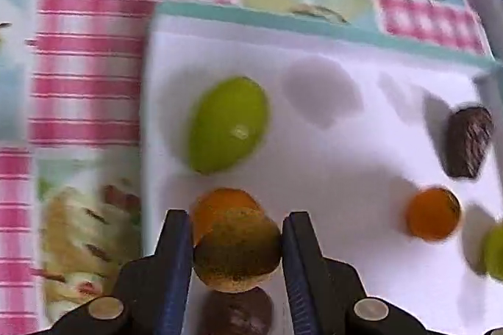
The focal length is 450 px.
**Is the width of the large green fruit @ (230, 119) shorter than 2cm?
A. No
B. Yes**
A.

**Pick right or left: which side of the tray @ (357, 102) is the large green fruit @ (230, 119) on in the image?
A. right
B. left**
B.

